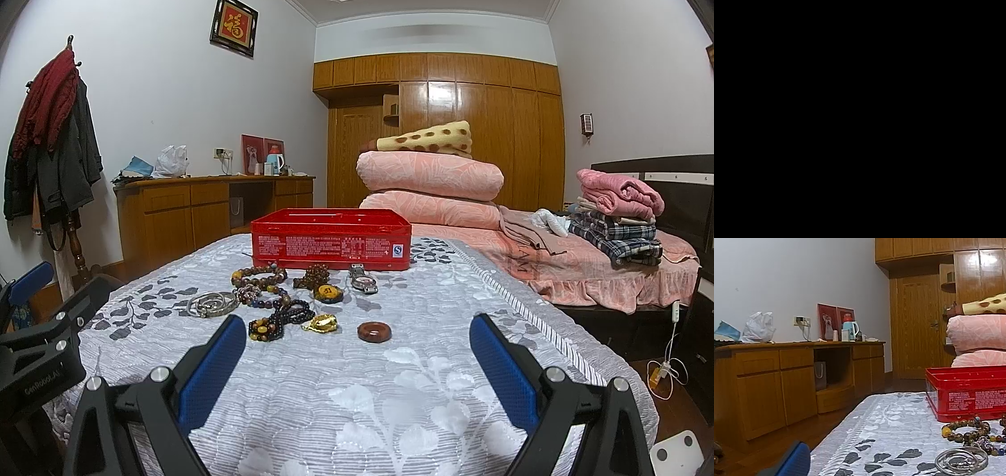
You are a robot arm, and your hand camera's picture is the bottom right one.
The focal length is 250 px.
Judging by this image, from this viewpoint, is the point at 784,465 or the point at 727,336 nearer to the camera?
the point at 784,465

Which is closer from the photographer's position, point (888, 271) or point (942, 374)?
point (942, 374)

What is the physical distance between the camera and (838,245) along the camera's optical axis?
10.251 feet

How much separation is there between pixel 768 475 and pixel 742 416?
158.1 cm

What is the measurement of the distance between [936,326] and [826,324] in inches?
76.71

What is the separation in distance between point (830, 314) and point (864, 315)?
32.57 inches

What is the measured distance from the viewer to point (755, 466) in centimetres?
126.2

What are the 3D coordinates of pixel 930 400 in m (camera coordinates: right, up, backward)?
(0.138, -0.087, -0.474)

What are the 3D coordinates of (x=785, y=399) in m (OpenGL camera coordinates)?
(-0.558, -0.300, -1.769)

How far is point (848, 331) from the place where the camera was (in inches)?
104.60

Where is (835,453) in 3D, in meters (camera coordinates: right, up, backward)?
(-0.033, -0.114, -0.284)

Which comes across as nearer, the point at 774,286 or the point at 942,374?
the point at 942,374

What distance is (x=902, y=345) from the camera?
14.263 feet

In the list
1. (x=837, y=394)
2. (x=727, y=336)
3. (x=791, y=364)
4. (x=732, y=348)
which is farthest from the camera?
(x=837, y=394)

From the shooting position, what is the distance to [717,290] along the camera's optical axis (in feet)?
5.614

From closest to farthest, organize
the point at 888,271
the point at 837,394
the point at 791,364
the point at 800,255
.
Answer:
the point at 791,364 < the point at 837,394 < the point at 800,255 < the point at 888,271

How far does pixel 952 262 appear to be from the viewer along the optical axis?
364.5 cm

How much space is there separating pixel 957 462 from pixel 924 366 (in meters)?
4.025

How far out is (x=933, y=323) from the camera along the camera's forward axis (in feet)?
13.189

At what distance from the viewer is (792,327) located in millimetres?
2484

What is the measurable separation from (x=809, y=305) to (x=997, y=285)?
2562 millimetres

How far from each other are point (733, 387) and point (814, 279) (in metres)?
1.713

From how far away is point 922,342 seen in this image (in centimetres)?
414.1
